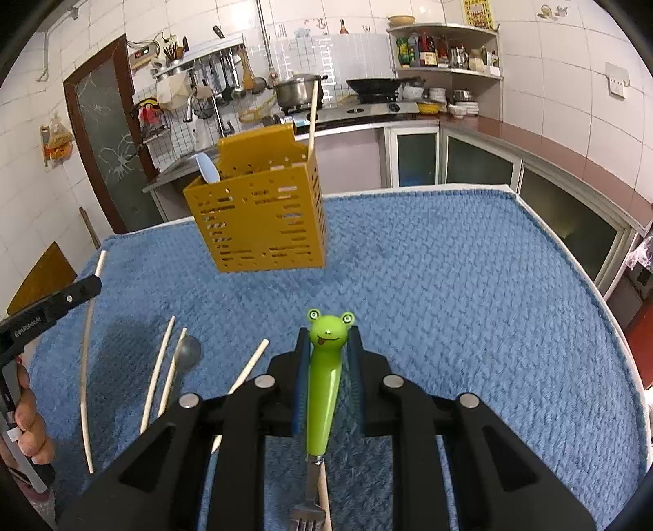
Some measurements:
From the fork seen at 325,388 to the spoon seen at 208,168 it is 11.6 in.
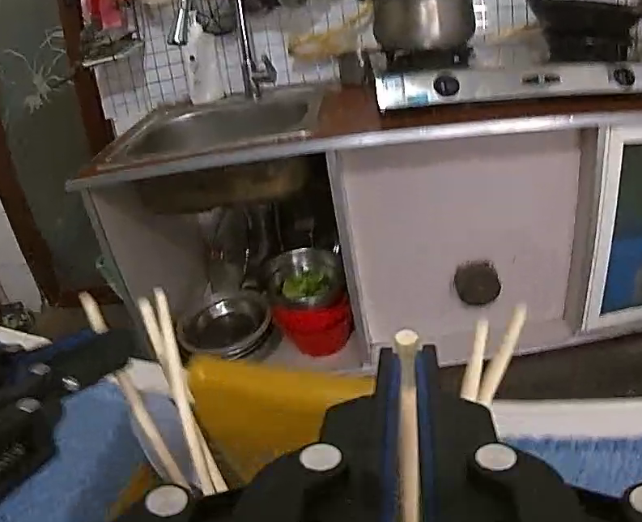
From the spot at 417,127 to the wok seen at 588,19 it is 21.0 in.
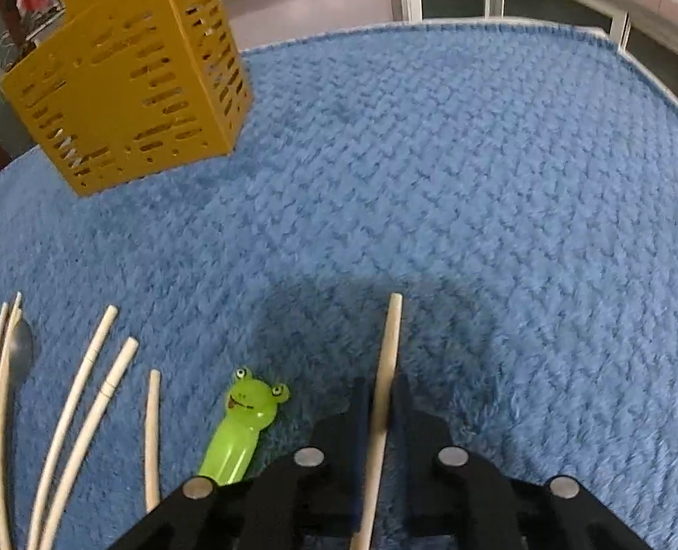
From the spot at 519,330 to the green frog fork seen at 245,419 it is 4.2 in.
